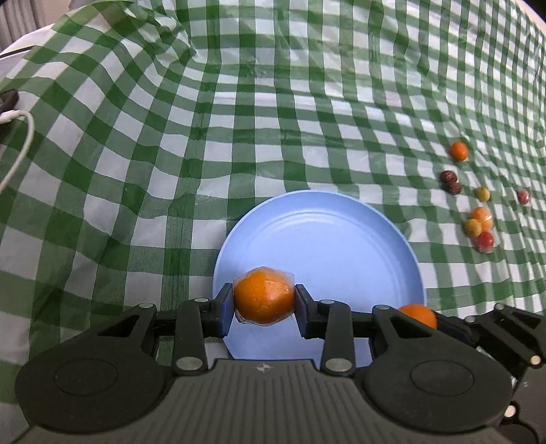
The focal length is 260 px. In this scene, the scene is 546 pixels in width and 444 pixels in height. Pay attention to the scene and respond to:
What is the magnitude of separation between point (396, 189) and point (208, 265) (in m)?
0.248

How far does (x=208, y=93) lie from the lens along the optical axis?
0.342 m

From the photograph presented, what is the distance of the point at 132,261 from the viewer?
20.0 centimetres

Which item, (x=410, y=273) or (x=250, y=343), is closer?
(x=250, y=343)

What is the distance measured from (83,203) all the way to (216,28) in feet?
1.182

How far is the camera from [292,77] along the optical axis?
1.261ft

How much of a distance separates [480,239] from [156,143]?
1.431 feet

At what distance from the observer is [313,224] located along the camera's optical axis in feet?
0.812

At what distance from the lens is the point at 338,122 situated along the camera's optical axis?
0.344 metres

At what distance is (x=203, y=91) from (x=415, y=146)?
1.139ft

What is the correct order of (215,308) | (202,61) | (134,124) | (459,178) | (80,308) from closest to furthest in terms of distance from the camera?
(215,308) → (80,308) → (134,124) → (459,178) → (202,61)

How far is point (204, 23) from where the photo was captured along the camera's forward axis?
0.318 metres

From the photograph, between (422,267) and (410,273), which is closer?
(410,273)

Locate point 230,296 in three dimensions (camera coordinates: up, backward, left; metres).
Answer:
(-0.034, -0.123, 0.017)

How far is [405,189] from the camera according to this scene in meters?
0.298

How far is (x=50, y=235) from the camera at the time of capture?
5.18 inches

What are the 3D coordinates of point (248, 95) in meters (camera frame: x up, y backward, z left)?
(0.201, -0.350, 0.026)

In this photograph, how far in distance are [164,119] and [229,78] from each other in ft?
0.521

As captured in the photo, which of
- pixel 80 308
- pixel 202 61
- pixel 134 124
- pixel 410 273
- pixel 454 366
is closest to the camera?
pixel 454 366

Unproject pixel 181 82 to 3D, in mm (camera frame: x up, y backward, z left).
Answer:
(221, -327, 128)

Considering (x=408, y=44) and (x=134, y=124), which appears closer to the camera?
(x=134, y=124)

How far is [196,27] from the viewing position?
32.2 cm

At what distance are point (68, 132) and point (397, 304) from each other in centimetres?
34.4
